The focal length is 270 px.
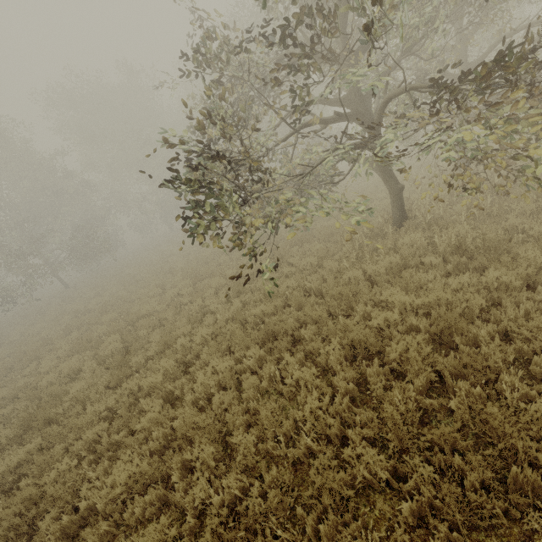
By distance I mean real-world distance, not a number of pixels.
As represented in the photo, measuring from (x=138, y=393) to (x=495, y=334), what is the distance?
7774 mm

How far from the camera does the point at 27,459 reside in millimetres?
6168

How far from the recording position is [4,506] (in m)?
4.95

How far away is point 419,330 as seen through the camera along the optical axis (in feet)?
17.5

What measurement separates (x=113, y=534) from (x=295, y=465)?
10.0 ft

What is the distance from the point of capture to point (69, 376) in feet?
30.5

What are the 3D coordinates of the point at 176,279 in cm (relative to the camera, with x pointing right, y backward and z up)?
(-503, -1442, -47)

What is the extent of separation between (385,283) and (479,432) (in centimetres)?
396

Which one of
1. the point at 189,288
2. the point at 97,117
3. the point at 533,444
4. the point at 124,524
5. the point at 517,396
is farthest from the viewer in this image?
the point at 97,117

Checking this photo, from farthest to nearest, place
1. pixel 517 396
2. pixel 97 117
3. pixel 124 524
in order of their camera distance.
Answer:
pixel 97 117 → pixel 124 524 → pixel 517 396

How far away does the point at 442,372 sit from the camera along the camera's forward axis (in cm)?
414

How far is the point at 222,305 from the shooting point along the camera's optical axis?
925 cm

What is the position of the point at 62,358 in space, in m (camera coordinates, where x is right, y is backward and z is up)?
(-8.73, -11.34, -3.67)

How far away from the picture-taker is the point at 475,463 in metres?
2.91

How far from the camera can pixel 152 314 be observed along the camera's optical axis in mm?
11750

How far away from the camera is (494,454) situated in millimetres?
3006

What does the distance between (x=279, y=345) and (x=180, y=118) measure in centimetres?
3447

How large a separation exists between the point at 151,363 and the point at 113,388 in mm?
1374

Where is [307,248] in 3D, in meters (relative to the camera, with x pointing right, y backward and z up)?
(1.54, -11.33, 0.94)

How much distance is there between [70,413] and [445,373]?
8702mm

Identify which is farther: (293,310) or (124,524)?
(293,310)

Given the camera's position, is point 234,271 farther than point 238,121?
Yes

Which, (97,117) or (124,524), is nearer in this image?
(124,524)
